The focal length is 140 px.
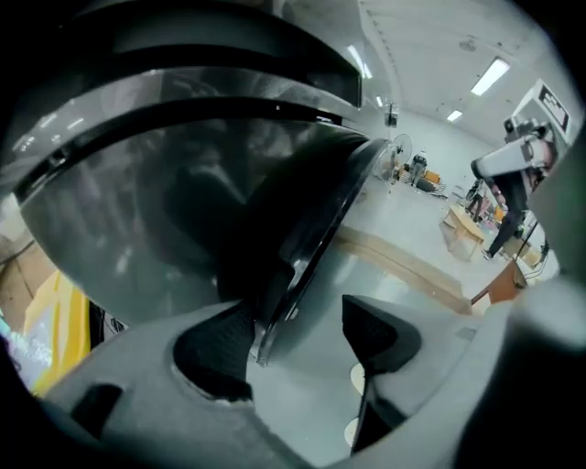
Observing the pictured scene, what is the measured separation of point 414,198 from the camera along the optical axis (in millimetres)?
2934

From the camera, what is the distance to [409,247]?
146.1 centimetres

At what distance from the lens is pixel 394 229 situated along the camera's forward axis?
1.750 meters

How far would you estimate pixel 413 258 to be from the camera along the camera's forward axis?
1.209m

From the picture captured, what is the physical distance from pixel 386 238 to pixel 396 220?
26.39 inches

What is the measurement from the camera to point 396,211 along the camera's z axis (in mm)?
2224

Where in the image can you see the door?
(317, 221)

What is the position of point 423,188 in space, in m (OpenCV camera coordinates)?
(4.394, -1.531, 3.687)

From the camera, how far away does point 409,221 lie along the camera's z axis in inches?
77.98

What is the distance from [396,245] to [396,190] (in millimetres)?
2663

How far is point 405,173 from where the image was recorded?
13.288 ft

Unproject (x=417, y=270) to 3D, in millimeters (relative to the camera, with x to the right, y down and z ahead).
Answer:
(1092, 350, 1001)

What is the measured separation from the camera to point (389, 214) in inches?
81.86
